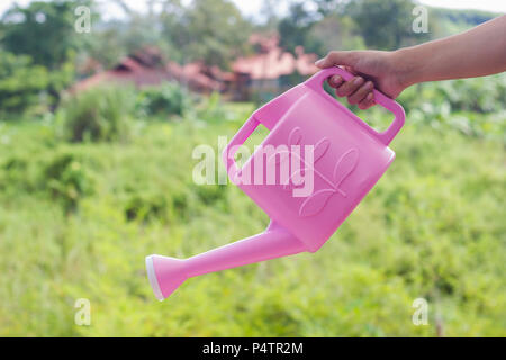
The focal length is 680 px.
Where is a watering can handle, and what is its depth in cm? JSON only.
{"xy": [378, 99], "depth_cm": 84.6}
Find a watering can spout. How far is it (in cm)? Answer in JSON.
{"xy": [220, 259], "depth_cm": 76.8}
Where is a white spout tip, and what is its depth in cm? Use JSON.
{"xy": [153, 278], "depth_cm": 77.5}
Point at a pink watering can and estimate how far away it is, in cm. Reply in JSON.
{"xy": [319, 192], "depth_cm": 75.5}
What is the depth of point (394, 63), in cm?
83.8
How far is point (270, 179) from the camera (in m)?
0.76
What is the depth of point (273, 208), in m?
0.77
